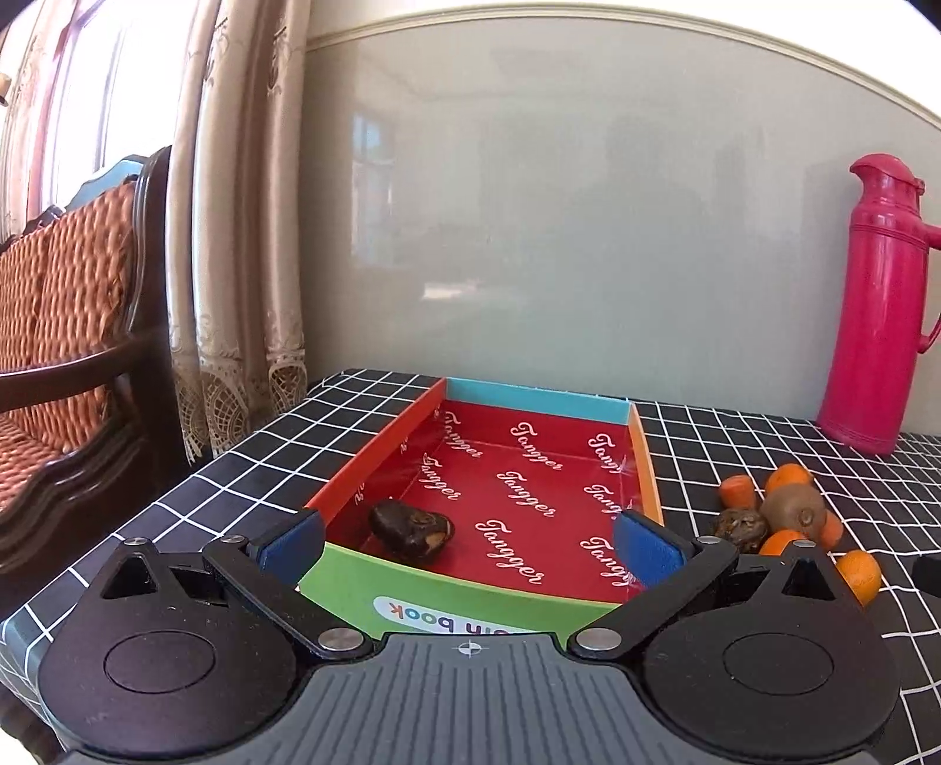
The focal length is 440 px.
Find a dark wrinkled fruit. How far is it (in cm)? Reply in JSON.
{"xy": [413, 535], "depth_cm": 21.6}
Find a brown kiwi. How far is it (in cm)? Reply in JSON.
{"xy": [795, 505], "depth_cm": 21.4}
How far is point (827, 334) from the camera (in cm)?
44.4
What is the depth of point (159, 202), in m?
0.499
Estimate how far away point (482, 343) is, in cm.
58.0
